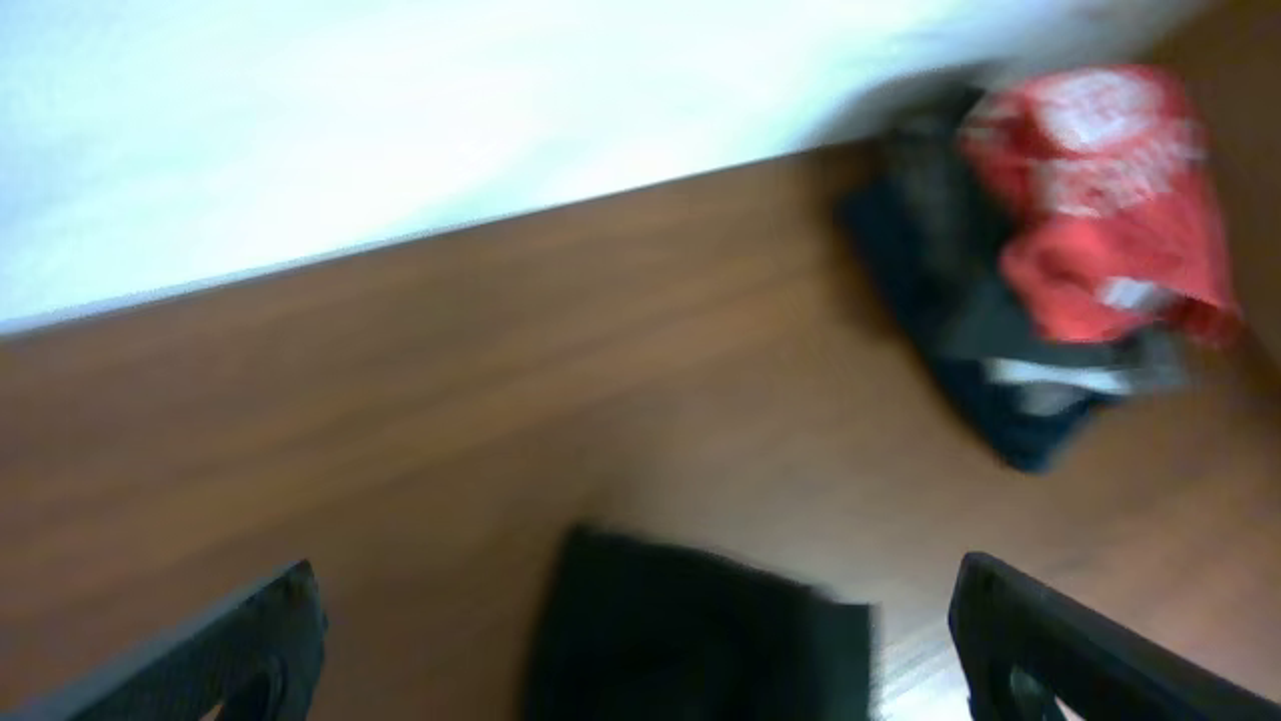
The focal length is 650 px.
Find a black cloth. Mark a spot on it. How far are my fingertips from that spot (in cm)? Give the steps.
Where the fingertips would meet: at (636, 591), depth ~ 9.5 cm
Black cloth: at (683, 637), depth ~ 37.5 cm
Ahead = object depth - fingertip depth = 37.5 - 9.5 = 28.0 cm
Right of the fingertips ~ 2.4 cm
Down from the fingertips ~ 12.6 cm
Total distance = sqrt(ahead**2 + right**2 + down**2) = sqrt(28.0**2 + 2.4**2 + 12.6**2) = 30.8 cm
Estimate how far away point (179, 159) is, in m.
0.30
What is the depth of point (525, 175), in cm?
43.6
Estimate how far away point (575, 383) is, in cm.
44.7
